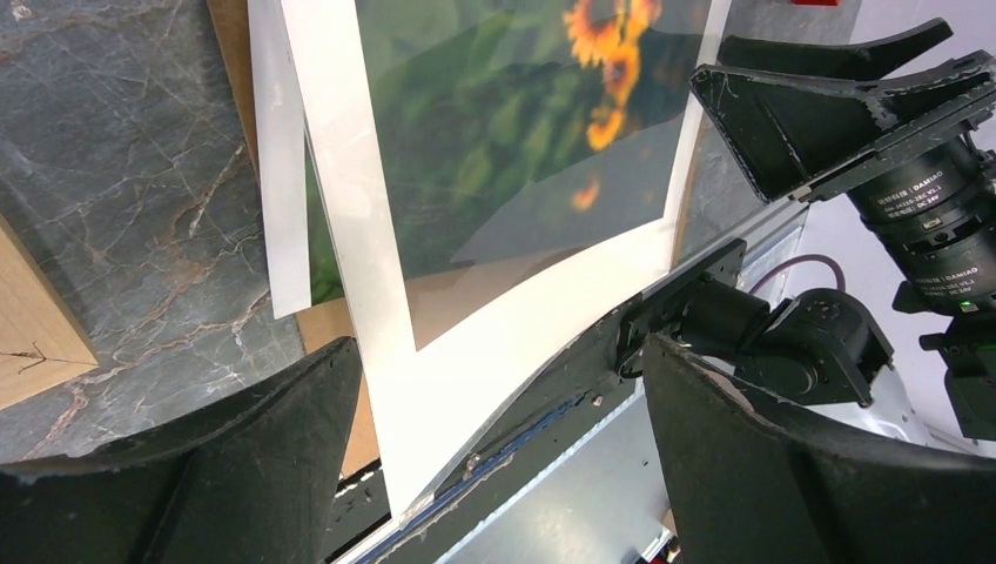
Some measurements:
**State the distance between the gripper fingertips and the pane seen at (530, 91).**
0.139 m

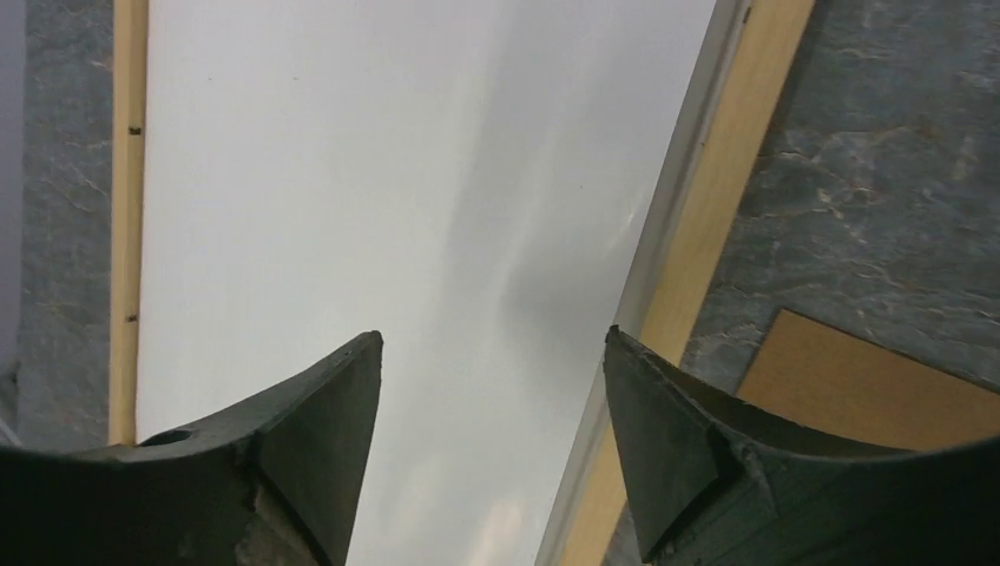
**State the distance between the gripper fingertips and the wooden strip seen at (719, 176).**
0.086 m

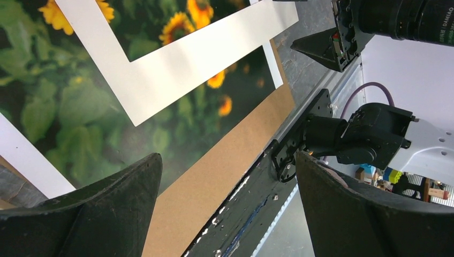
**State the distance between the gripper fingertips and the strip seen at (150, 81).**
0.113 m

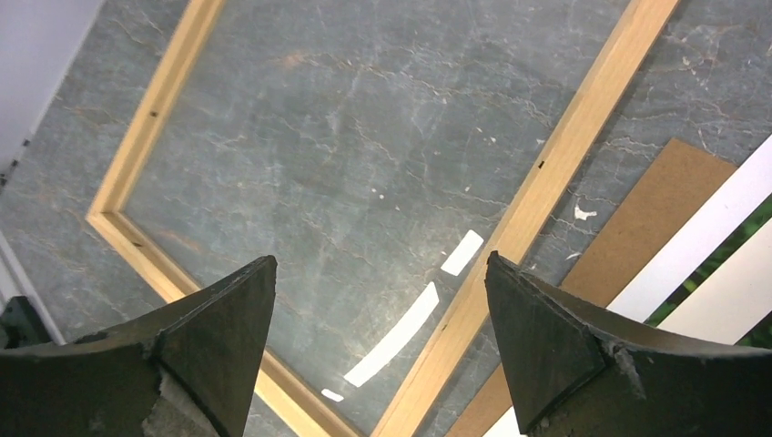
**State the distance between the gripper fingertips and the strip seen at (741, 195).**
0.174 m

